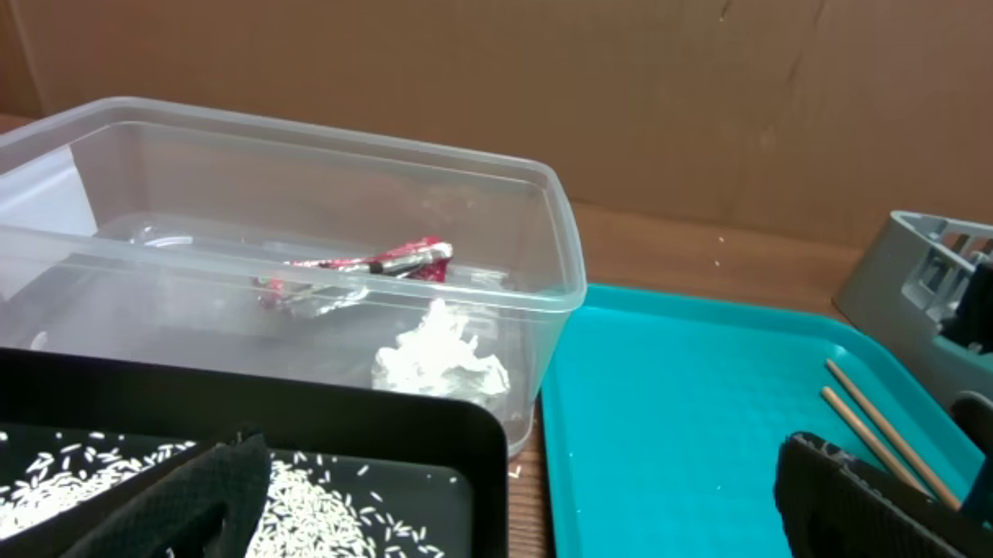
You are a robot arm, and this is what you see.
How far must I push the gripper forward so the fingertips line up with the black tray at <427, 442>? Looking down the gripper's axis, the fingertips are behind the black tray at <427, 442> by 135 mm.
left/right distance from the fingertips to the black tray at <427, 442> Compared with the fingertips, the black tray at <427, 442> sits off to the side by 50 mm left.
